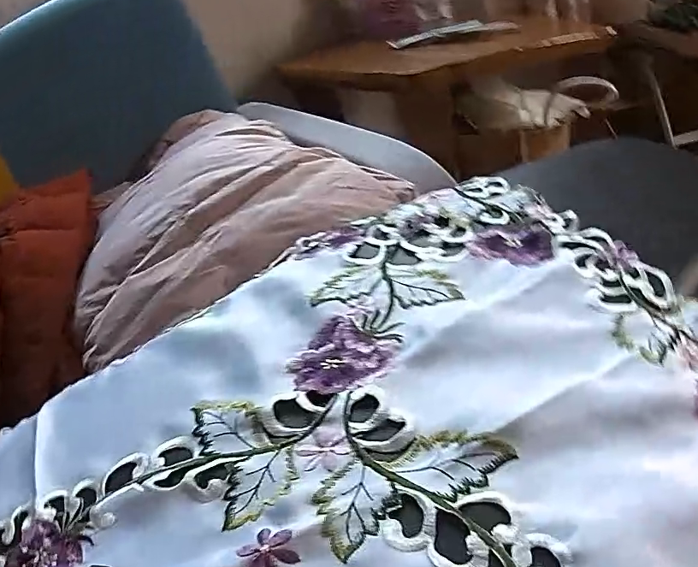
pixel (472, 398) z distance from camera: 25.1 centimeters
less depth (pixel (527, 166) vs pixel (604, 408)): pixel (604, 408)
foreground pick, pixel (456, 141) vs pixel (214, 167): pixel (214, 167)
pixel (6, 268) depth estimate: 50.2 centimeters
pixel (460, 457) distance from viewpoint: 22.5 centimeters
